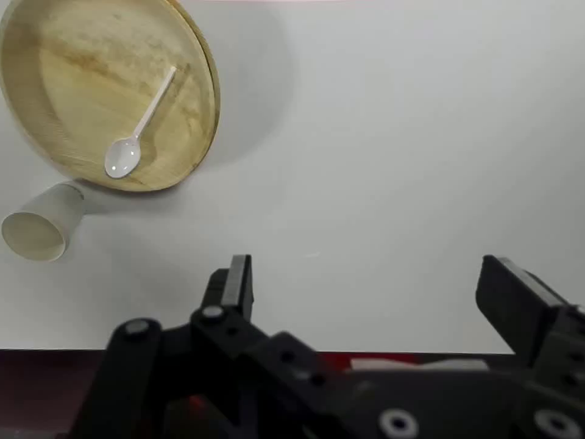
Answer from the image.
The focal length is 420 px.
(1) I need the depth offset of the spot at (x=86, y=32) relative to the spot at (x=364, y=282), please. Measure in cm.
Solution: -22.0cm
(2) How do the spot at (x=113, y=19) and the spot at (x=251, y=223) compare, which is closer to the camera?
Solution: the spot at (x=113, y=19)
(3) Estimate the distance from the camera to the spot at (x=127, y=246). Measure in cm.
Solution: 64.1cm
